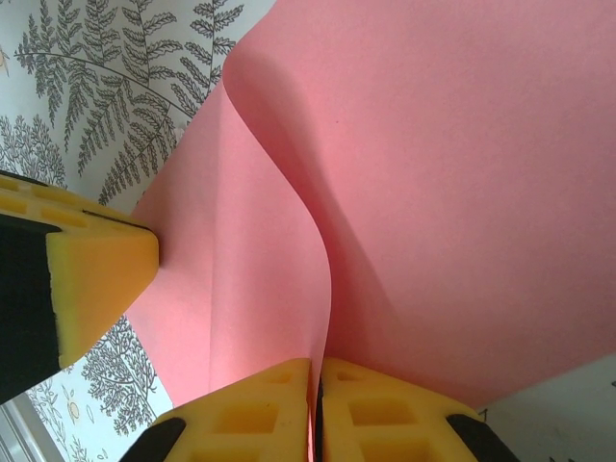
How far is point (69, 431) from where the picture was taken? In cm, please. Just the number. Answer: 17.9
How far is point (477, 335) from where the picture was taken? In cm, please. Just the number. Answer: 7.3
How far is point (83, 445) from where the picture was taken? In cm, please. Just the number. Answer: 17.4
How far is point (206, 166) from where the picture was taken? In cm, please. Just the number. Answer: 10.5
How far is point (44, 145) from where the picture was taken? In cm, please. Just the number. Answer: 15.3
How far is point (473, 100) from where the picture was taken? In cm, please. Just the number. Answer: 6.7
